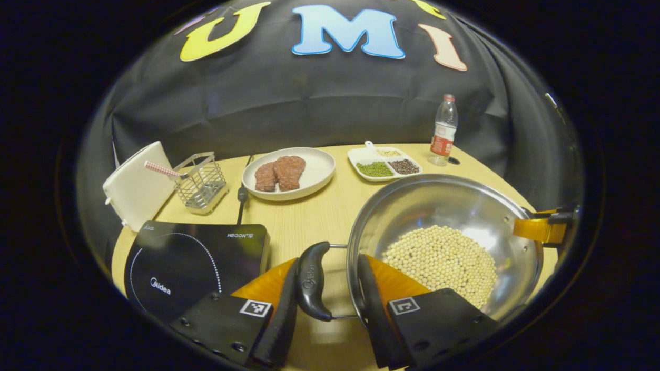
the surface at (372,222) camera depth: 181 millimetres
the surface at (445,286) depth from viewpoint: 129 millimetres
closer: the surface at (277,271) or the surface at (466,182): the surface at (277,271)
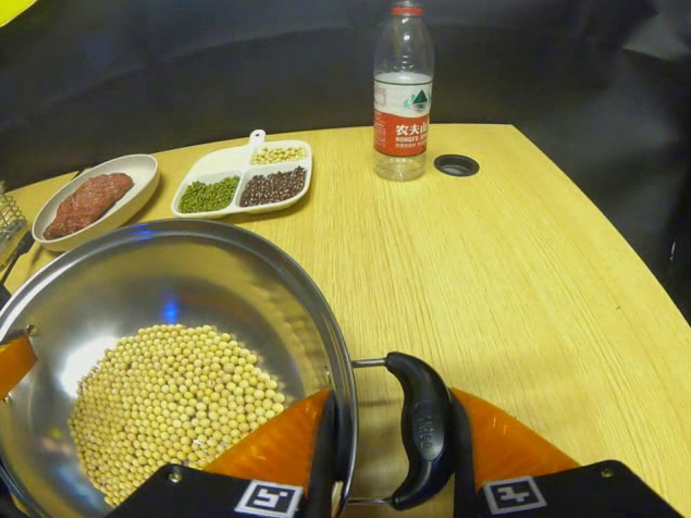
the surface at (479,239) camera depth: 304 millimetres
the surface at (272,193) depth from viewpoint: 367 millimetres
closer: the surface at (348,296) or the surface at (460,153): the surface at (348,296)
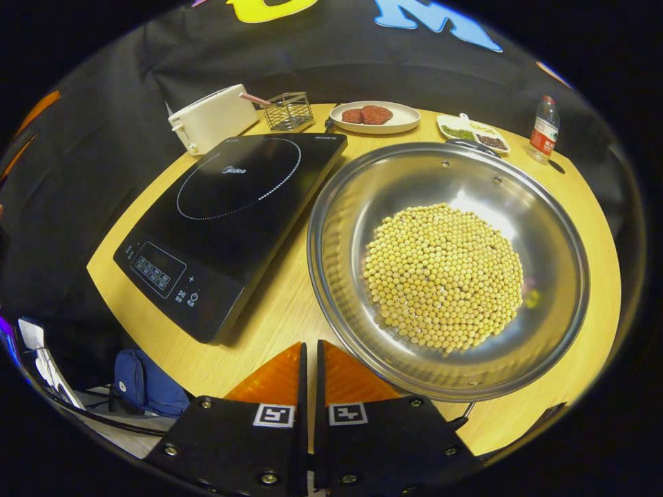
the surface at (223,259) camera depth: 186 millimetres
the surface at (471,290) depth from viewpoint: 176 millimetres
